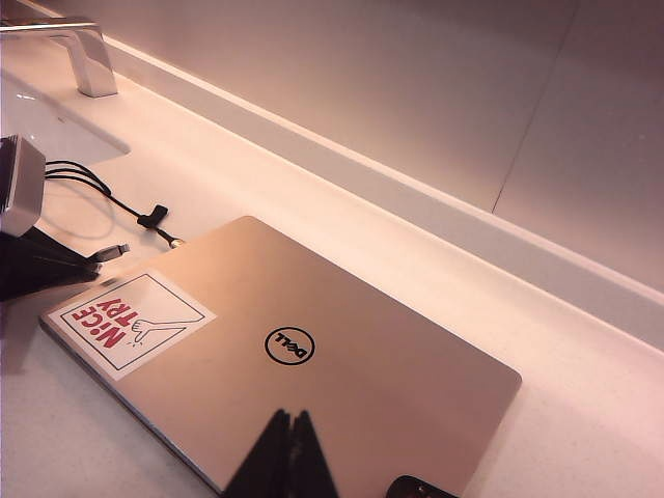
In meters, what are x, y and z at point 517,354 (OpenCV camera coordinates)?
(0.168, 0.100, 0.443)

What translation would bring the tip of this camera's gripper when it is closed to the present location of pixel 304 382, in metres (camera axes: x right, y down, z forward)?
(-0.016, 0.063, 0.256)

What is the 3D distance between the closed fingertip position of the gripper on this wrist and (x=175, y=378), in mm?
270

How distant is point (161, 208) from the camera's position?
1.742 ft

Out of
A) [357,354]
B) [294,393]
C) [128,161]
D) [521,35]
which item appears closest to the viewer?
[294,393]

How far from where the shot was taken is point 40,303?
39.9cm

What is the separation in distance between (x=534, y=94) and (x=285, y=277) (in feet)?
0.99

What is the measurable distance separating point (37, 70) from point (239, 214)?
542 mm

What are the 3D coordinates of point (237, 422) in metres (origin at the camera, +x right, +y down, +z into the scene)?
(-0.068, 0.117, 0.317)

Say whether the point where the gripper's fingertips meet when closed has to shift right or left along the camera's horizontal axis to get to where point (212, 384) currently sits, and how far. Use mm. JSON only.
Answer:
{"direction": "left", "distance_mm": 81}

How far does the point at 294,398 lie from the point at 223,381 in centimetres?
5.3

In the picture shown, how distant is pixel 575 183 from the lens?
47.7 cm

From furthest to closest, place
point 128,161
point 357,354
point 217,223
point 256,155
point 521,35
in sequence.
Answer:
point 256,155 > point 128,161 > point 217,223 > point 521,35 > point 357,354

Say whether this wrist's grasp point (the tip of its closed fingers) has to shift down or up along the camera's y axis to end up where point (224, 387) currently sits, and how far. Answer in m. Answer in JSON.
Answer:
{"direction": "down", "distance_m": 0.063}

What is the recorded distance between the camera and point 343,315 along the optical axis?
415mm

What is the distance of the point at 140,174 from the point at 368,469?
17.97 inches

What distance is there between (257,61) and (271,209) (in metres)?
0.23

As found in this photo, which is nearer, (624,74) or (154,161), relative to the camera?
(624,74)

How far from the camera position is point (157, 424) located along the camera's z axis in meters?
0.31

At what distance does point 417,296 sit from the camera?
0.49 m

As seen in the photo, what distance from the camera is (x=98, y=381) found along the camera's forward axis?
345 mm

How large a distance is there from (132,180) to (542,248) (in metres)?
0.48

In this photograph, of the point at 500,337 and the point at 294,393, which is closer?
the point at 294,393

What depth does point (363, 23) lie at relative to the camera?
1.777 feet

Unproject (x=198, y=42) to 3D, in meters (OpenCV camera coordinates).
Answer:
(-0.210, -0.310, 0.715)

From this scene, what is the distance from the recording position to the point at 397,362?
38.2cm

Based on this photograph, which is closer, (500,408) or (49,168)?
(500,408)
